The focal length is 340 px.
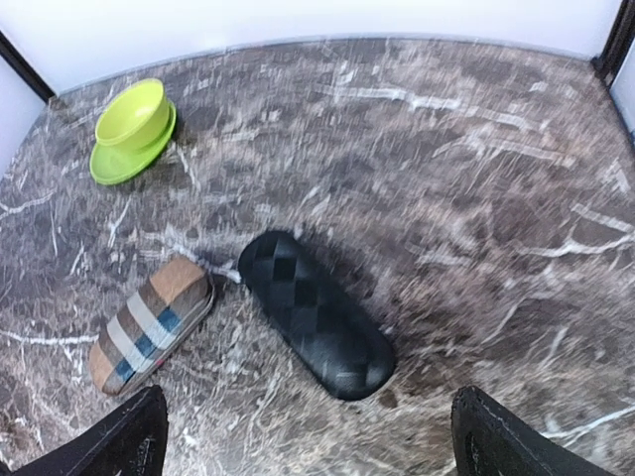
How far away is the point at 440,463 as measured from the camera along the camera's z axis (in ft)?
0.68

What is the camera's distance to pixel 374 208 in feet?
1.03

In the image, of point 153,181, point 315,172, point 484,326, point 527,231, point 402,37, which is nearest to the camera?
point 484,326

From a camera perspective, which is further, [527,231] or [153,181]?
[153,181]

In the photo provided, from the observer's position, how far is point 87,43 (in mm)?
511

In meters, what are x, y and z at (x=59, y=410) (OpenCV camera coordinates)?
(-0.288, 0.198, 0.286)

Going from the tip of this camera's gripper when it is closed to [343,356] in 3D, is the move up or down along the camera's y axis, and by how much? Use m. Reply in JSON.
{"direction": "down", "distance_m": 0.030}

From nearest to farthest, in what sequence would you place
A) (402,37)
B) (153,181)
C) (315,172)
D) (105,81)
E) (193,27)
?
(315,172)
(153,181)
(402,37)
(193,27)
(105,81)

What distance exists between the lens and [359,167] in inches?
13.27

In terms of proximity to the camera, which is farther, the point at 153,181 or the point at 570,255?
the point at 153,181

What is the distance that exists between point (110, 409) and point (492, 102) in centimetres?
54.3

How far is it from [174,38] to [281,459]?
25.08 inches

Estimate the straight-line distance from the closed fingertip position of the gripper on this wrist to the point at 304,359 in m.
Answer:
0.15

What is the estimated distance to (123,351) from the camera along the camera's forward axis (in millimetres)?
262

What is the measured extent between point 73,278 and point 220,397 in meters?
0.26

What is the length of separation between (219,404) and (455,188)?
0.29 metres

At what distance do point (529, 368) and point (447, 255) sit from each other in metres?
0.12

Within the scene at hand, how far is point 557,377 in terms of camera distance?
0.696 feet

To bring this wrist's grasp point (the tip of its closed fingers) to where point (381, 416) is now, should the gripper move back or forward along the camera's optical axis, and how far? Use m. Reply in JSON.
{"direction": "forward", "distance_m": 0.142}

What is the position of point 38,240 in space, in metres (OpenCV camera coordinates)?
(-0.414, 0.002, 0.408)

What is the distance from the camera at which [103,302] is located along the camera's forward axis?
1.091ft

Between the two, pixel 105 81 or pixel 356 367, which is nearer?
pixel 356 367

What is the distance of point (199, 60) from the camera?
49.9 centimetres

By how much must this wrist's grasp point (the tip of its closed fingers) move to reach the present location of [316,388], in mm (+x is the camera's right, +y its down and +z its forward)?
(6, 68, 162)

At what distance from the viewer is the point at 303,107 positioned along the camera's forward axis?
392mm

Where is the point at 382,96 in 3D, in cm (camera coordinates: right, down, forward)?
(8.9, -17.0, 37.6)

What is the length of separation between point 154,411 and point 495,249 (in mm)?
285
